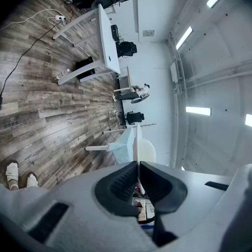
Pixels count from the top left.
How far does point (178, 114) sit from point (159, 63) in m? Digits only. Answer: 2.88
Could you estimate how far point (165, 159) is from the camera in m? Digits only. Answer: 4.20
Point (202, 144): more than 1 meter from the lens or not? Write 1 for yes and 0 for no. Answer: 1
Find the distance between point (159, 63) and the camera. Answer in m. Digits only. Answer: 2.93
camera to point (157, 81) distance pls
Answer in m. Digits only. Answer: 3.21
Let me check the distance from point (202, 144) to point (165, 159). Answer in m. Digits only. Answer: 2.50
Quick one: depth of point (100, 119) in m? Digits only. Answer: 1.82
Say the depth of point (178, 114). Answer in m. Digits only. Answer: 3.00
